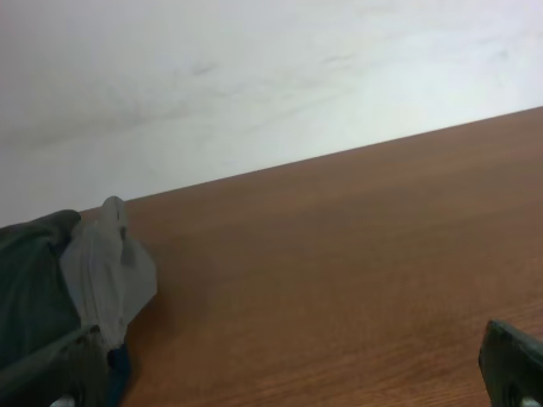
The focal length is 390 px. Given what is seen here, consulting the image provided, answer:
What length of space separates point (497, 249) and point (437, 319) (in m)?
0.108

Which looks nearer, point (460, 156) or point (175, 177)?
point (460, 156)

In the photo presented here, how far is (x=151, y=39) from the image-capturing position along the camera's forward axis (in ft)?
1.747

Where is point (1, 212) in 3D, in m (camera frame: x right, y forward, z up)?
(-0.425, 0.635, -0.014)

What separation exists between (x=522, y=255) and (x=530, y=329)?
0.088m

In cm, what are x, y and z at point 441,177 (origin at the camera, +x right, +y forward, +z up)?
(21.8, 48.3, 3.3)

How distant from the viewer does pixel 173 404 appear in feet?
0.941

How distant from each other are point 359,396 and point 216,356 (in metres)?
0.121

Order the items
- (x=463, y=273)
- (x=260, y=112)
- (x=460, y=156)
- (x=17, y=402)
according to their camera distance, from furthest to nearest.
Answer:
(x=260, y=112)
(x=460, y=156)
(x=463, y=273)
(x=17, y=402)

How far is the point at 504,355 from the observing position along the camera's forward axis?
0.267 feet

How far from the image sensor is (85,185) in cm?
62.3

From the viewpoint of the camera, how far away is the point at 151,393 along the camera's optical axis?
30.0cm

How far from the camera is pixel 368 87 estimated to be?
58.3 centimetres

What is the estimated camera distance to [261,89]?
1.883ft

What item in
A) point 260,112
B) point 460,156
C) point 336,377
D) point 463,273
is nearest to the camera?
point 336,377

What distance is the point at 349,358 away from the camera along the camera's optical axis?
28.5cm

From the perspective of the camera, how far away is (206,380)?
29.9 centimetres

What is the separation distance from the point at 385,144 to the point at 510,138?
0.180 meters

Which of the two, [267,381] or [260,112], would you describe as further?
[260,112]

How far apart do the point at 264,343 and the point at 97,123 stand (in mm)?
430

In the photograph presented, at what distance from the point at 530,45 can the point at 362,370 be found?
1.899 ft

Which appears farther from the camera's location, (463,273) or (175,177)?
(175,177)

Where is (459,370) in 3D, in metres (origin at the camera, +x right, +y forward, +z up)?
(0.129, 0.255, -0.115)
